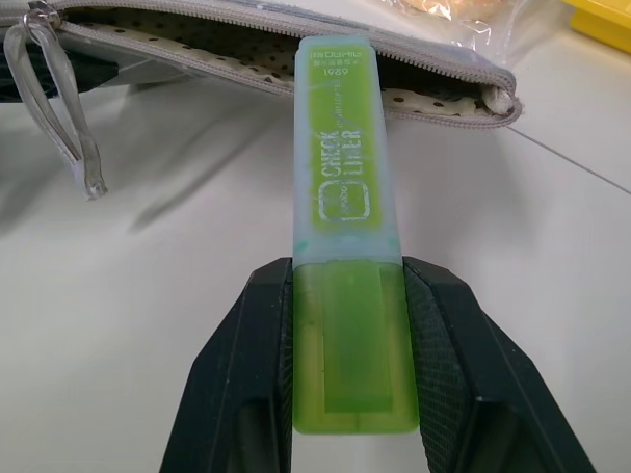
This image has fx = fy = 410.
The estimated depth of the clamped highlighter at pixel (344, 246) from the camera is 8.8 cm.
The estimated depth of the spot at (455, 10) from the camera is 31.8 cm.
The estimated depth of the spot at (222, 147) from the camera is 22.7 cm.
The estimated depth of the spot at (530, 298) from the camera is 18.1 cm.
